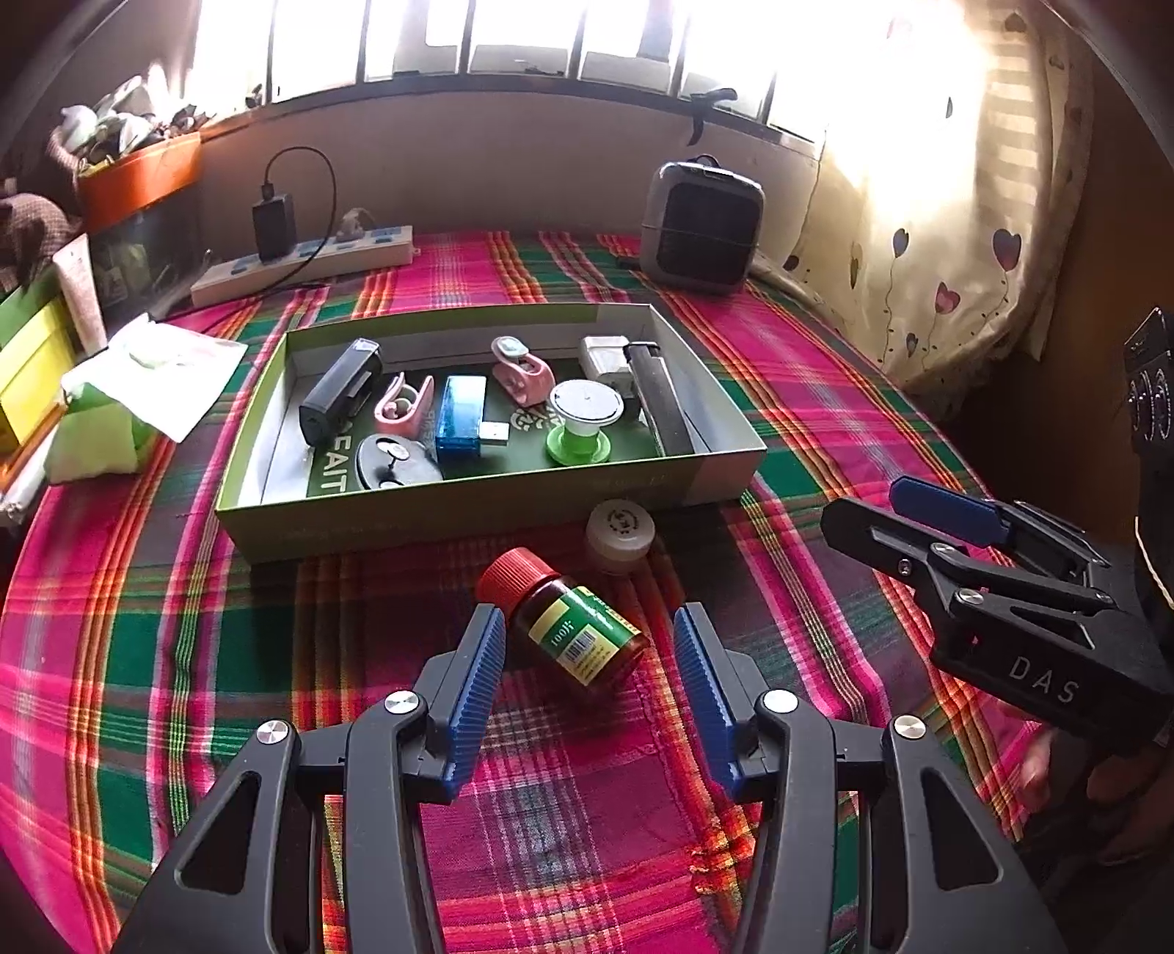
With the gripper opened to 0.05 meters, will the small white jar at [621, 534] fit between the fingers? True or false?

True.

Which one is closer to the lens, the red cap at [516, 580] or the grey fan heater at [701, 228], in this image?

red cap

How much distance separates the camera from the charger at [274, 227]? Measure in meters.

0.318

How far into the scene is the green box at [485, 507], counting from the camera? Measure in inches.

6.8

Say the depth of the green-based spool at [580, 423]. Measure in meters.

0.198

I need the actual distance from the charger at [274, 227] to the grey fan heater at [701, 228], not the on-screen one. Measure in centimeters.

43.5

